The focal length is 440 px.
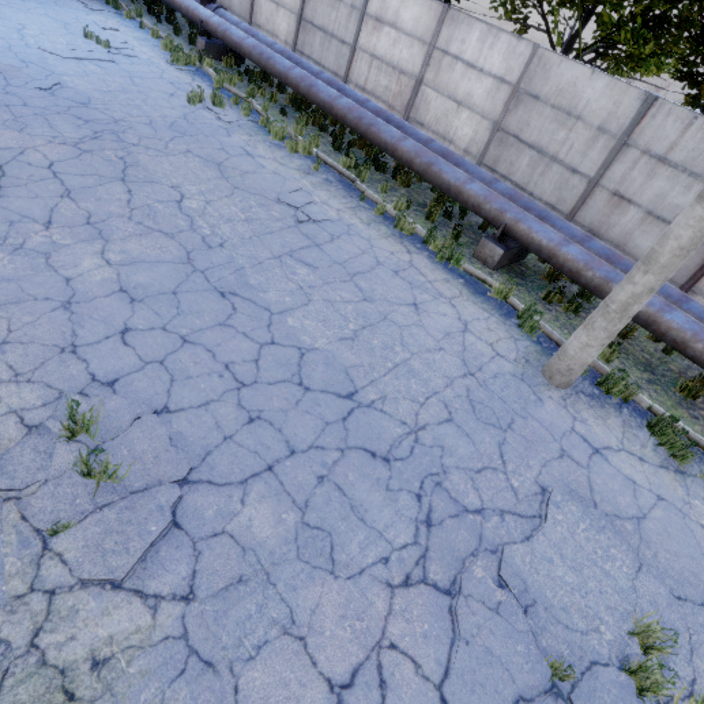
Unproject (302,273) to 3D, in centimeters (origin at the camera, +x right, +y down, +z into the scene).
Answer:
(-81, -131, 712)

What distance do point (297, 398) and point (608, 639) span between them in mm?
3917

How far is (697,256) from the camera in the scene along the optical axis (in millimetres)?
9178

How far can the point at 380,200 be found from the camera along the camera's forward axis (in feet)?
32.3

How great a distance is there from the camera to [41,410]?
13.7ft

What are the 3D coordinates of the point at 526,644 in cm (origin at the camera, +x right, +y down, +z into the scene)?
(155, 260, 404)

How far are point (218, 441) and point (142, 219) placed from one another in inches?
168

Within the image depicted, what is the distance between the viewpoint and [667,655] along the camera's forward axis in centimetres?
445

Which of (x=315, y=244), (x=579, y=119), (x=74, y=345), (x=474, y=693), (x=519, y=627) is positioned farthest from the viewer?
(x=579, y=119)

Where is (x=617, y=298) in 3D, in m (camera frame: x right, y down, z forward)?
(3.61, -0.73, 5.99)

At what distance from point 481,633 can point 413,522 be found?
108cm

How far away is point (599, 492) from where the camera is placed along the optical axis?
225 inches

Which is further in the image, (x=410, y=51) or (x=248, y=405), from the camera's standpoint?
(x=410, y=51)

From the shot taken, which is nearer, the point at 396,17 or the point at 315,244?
the point at 315,244

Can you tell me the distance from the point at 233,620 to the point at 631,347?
28.3 feet

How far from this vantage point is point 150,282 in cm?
585

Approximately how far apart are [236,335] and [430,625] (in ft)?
12.5

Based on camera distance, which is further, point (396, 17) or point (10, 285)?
point (396, 17)

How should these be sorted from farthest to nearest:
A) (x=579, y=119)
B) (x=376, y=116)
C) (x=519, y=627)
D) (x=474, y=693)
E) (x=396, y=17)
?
1. (x=396, y=17)
2. (x=376, y=116)
3. (x=579, y=119)
4. (x=519, y=627)
5. (x=474, y=693)

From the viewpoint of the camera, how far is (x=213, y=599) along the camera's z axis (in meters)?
3.55

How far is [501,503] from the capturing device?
16.8 ft

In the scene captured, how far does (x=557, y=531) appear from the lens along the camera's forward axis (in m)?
4.97

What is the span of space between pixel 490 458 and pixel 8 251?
6.67 metres
